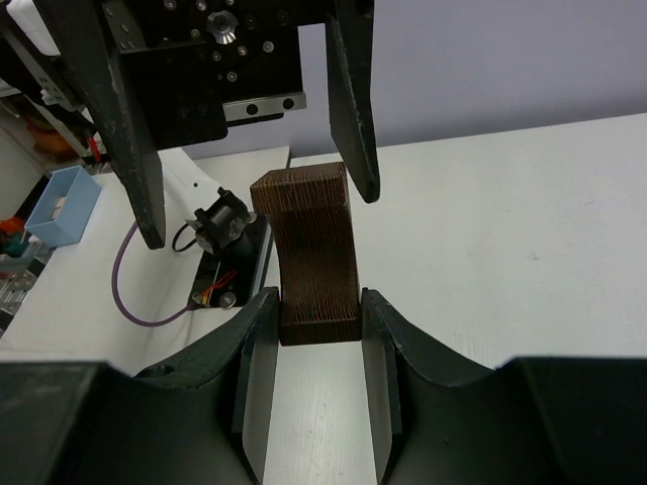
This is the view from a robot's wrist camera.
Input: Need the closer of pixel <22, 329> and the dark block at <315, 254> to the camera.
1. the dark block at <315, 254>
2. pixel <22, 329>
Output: 1
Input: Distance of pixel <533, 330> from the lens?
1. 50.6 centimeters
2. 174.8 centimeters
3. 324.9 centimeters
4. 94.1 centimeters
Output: 1
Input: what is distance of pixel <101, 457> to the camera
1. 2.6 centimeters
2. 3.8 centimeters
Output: 2
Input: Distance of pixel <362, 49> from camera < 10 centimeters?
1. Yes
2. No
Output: 2
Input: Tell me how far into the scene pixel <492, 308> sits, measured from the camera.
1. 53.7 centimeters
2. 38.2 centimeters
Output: 1
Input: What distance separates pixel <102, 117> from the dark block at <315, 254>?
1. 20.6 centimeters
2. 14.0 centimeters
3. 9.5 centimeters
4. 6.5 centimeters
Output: 3
